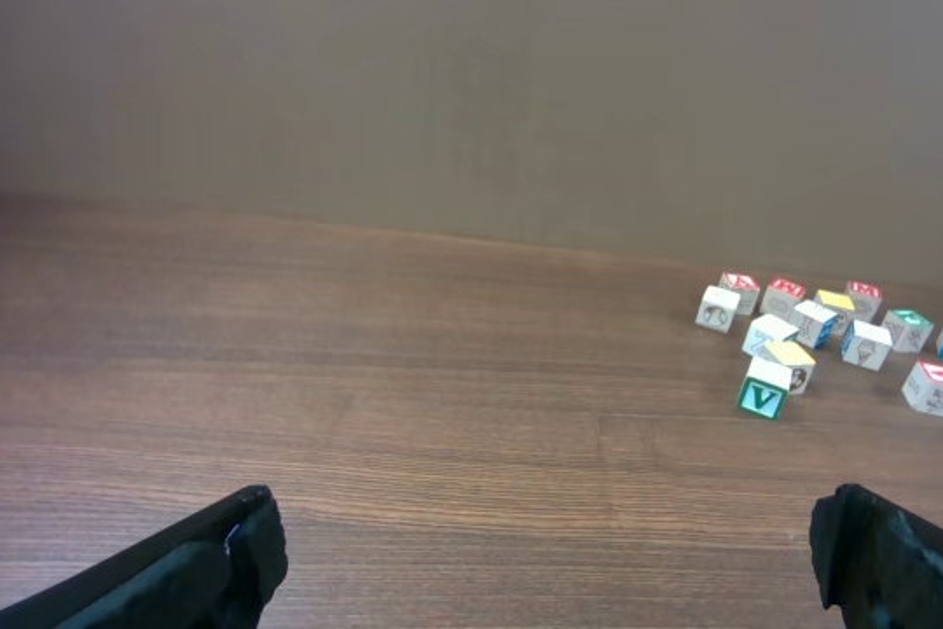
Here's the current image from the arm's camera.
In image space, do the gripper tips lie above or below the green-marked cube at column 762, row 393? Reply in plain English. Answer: In the photo, the gripper tips are below the green-marked cube at column 762, row 393.
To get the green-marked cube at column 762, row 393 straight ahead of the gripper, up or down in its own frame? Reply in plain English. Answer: In the tool frame, pointing straight at the green-marked cube at column 762, row 393 requires the gripper to move down.
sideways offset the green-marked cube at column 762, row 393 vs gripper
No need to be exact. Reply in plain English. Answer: The left/right gap between the gripper fingers and the green-marked cube at column 762, row 393 measures 6 in to the right.
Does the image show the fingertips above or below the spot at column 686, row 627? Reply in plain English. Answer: The fingertips appear above the spot at column 686, row 627 in the image.
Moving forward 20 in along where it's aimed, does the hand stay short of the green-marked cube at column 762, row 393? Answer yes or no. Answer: no
